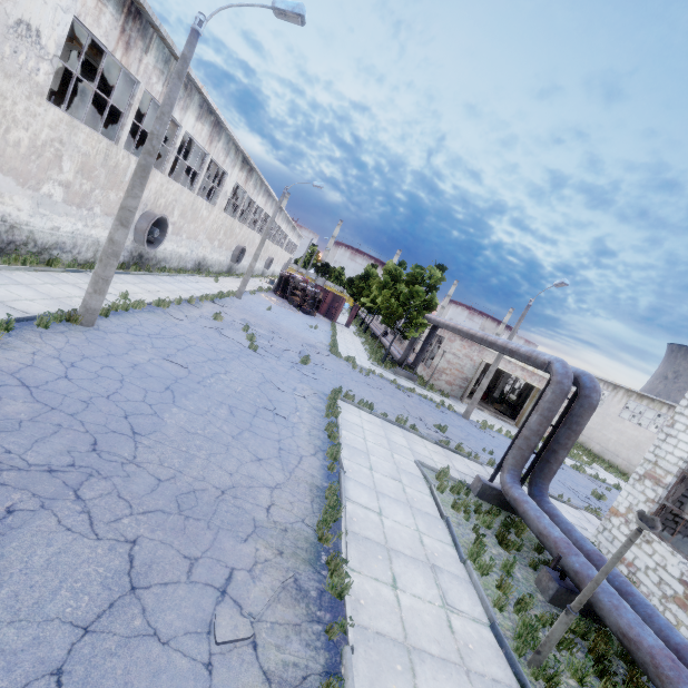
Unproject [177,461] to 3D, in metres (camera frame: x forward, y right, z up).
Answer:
(6.77, -3.17, -2.23)

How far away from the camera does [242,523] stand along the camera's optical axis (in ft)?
20.0

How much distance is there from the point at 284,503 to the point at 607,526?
11780 millimetres

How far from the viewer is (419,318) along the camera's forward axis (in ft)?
91.2

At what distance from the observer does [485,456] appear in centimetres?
1748

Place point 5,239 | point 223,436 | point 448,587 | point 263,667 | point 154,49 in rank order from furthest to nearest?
point 154,49 > point 5,239 > point 223,436 > point 448,587 > point 263,667

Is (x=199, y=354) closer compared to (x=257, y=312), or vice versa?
(x=199, y=354)

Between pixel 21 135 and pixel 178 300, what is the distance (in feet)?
26.2

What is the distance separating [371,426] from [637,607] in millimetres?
8358

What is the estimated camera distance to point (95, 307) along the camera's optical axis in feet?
33.5

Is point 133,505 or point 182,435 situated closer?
point 133,505

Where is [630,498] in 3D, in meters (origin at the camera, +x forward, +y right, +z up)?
(12.00, 9.49, -5.10)

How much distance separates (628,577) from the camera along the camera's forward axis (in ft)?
34.8

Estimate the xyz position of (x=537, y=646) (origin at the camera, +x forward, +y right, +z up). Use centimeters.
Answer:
(642, 341, -534)

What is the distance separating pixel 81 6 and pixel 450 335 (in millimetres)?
27556

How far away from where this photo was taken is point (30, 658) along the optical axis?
3314 millimetres

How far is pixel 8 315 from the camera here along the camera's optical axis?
7987mm

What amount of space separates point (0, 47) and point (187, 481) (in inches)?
512

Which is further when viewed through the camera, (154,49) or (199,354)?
(154,49)

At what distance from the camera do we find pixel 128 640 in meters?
3.80

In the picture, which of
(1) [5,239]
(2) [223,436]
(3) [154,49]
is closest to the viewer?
(2) [223,436]

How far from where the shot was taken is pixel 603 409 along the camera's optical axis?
40.1 meters

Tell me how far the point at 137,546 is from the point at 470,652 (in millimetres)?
5425
